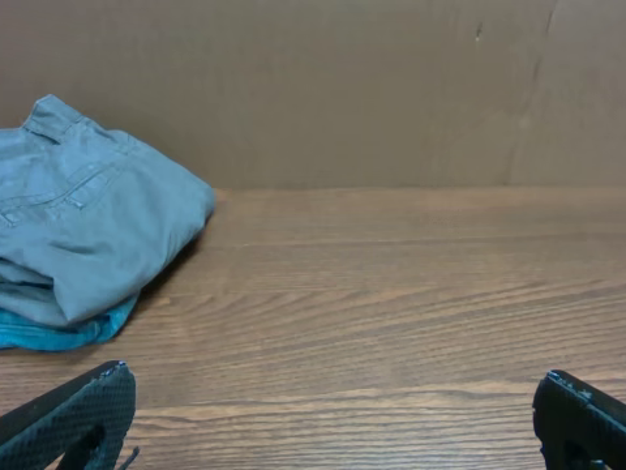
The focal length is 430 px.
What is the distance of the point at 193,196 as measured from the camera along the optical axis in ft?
1.56

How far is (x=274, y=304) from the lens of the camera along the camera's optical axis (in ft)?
1.28

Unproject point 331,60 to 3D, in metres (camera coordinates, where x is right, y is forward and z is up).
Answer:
(0.024, 0.537, 0.221)

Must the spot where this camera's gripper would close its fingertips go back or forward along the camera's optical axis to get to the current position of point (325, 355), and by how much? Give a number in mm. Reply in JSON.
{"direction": "forward", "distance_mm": 241}

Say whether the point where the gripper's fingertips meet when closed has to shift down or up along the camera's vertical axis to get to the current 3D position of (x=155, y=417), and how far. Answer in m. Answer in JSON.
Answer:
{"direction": "down", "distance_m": 0.087}

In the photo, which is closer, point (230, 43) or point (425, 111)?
point (230, 43)

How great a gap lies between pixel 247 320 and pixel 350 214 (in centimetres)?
23.4

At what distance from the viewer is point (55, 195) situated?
0.41 m

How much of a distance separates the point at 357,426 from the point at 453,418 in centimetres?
6.7

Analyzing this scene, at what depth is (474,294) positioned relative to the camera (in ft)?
1.33

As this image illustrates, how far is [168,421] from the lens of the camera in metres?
0.28

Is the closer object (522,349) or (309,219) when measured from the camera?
(522,349)

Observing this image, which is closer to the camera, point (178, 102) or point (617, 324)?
point (617, 324)

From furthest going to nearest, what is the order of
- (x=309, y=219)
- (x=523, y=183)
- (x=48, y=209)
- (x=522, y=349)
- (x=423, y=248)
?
1. (x=523, y=183)
2. (x=309, y=219)
3. (x=423, y=248)
4. (x=48, y=209)
5. (x=522, y=349)

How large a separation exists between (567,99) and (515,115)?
8.0 cm

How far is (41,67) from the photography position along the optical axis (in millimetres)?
516

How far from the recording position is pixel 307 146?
59.4cm

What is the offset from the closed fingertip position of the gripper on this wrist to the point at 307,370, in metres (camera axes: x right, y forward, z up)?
(-0.009, 0.228, -0.069)

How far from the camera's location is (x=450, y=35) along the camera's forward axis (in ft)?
1.75

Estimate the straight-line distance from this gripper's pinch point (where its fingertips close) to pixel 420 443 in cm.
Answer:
21.1

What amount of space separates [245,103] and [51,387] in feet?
1.26

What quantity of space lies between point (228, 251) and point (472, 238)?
0.29m

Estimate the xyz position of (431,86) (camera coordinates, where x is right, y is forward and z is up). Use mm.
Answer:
(160, 565, 201)

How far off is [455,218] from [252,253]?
27.1cm

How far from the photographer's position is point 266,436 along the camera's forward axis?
0.897 feet

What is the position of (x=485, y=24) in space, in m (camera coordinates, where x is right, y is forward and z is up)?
(0.222, 0.530, 0.271)

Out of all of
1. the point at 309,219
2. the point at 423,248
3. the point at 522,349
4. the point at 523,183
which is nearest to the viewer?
the point at 522,349
